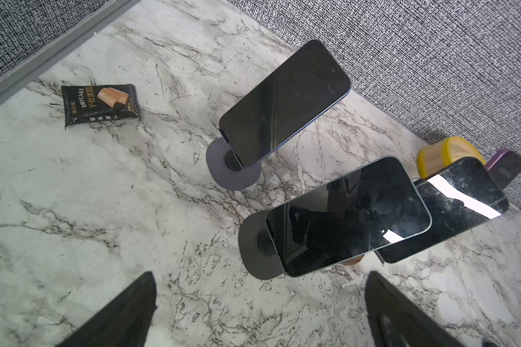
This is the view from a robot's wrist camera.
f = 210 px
Q: how far do the fingers have to go forward to get to the stand @ (255, 254)
I need it in mm.
A: 133mm
Q: Would you say the snack packet @ (99, 105) is left or right of the gripper?
A: Left
Q: Compute the up-down displacement of the snack packet @ (99, 105) from the gripper's pointing axis in the gripper's frame. I need it in mm.
A: Up by 31mm
Q: Please tell me the depth of the snack packet @ (99, 105) as seen from the camera. I need it in mm.
A: 250mm
